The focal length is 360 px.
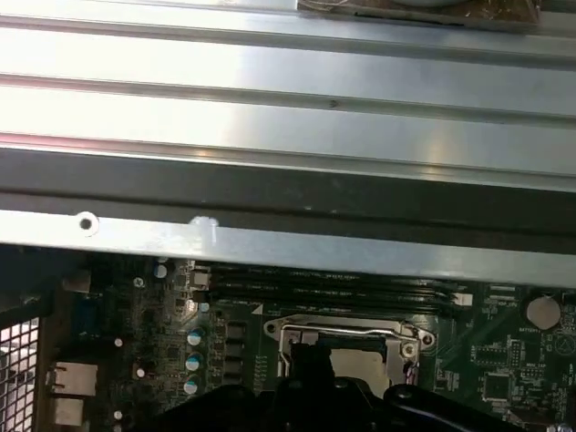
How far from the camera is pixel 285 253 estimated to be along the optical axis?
2.73 inches

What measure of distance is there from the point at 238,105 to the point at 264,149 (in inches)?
1.40

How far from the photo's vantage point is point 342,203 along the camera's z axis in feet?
0.224

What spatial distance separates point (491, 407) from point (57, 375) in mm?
249

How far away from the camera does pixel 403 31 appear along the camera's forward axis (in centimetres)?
24.4

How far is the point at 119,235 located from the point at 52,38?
247 millimetres

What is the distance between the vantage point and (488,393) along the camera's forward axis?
21.6 cm

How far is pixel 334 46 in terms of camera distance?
0.246 meters

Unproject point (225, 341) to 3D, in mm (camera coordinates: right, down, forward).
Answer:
(-37, 74, 213)

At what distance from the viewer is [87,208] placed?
0.228 ft

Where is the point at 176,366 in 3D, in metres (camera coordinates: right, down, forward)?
(-0.067, 0.091, 0.216)

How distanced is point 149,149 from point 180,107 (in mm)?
35

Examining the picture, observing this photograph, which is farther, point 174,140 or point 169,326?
point 174,140

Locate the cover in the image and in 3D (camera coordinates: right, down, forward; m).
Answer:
(349, 324), at (0.037, 0.065, 0.215)

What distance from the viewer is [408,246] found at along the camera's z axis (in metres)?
0.069

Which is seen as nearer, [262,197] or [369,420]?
[262,197]

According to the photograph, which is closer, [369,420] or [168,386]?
[369,420]

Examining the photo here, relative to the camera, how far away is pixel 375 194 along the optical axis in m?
0.068
